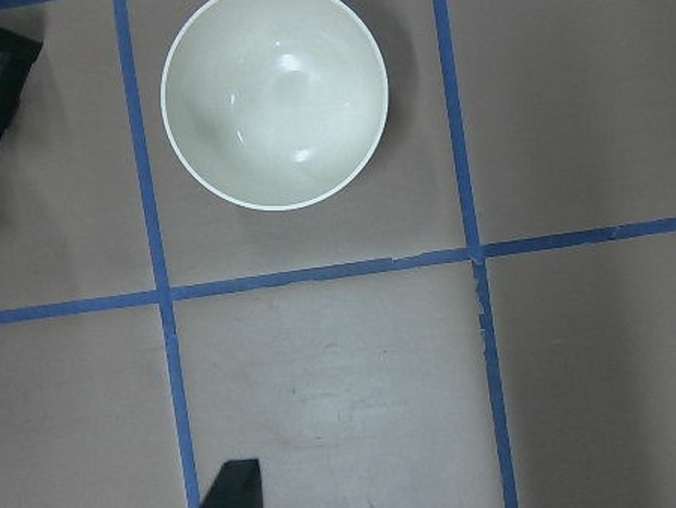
What is the forward (approach-axis) distance from the jaw tips to the bowl located at (274, 74)?
around 14.6 inches
Say whether the arm needs to shift left or right to align with the bowl located at (274, 74).
left
Is the bowl located at (274, 74) higher or lower than the gripper's aim point in the wrist camera, and by what distance?
4.9 inches up
